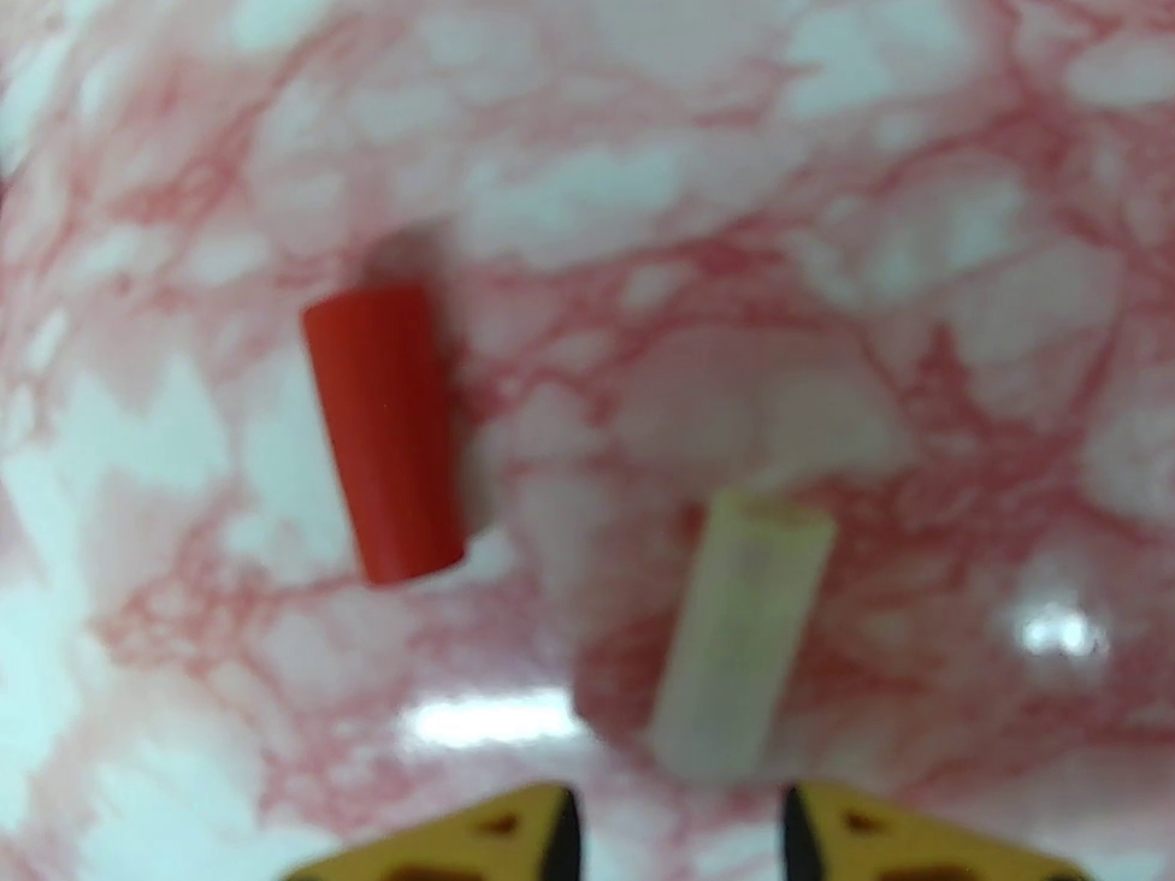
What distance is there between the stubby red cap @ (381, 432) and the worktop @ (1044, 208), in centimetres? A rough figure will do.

9 centimetres

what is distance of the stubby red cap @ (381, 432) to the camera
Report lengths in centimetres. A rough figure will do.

10 centimetres

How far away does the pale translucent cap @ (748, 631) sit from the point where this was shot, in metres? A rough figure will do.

0.10 metres

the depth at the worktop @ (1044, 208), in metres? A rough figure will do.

0.09 metres

